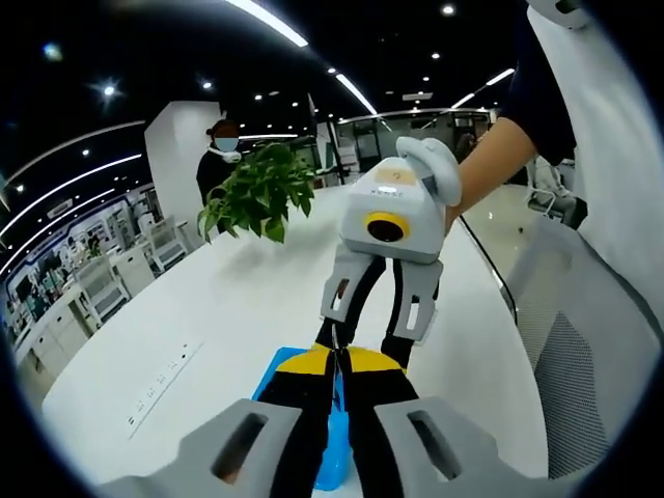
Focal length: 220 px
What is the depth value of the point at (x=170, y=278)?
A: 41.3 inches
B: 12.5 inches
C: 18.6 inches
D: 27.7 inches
D

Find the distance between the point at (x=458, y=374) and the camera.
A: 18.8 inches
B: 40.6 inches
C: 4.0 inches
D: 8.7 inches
D

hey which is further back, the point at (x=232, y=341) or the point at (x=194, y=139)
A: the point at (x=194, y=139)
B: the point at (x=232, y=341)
A

